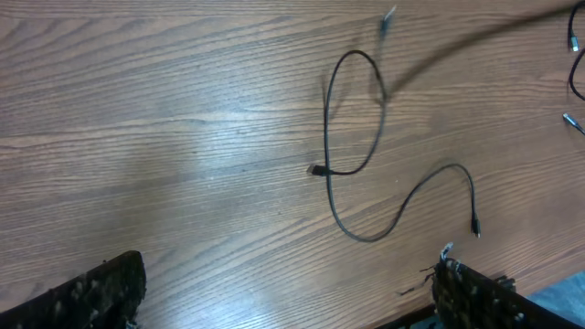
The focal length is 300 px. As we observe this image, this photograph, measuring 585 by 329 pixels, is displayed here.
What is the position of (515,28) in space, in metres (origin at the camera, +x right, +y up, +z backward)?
(0.419, 0.258, -0.556)

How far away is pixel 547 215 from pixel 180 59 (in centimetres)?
73.5

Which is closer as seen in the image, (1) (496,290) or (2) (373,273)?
(1) (496,290)

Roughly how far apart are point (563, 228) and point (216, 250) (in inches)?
27.81

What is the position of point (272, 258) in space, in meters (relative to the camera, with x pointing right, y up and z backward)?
(-0.029, -0.130, -0.415)

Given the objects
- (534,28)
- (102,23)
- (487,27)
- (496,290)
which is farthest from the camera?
(534,28)

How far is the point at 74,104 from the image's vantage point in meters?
0.334

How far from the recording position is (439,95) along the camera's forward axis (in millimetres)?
502

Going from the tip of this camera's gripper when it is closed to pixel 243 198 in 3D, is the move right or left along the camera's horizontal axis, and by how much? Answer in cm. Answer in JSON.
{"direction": "left", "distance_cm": 6.6}

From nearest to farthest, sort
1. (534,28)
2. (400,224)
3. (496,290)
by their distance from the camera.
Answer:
(496,290) → (400,224) → (534,28)

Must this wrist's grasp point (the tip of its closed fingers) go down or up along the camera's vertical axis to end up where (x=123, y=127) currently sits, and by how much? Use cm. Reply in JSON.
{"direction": "up", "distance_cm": 7.8}

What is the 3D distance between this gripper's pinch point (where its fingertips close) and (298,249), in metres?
0.343

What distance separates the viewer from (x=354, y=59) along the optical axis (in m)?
0.447

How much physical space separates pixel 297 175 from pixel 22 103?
327 mm

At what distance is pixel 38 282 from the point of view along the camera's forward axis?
328 millimetres

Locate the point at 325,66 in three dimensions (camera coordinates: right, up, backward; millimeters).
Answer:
(47, 144, -433)

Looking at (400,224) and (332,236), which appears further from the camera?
(400,224)

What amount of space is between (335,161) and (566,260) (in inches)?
23.03

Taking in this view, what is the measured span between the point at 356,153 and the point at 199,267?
27.4cm

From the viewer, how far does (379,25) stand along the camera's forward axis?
0.460 meters

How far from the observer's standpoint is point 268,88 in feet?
1.333

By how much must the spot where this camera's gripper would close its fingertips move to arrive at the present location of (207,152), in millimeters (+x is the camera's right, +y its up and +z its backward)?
(-110, 50, -287)

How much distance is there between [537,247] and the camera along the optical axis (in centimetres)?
59.3

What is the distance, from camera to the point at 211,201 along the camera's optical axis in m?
0.386

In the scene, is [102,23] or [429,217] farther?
[429,217]

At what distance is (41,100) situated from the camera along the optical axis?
12.77 inches

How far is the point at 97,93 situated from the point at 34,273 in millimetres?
213
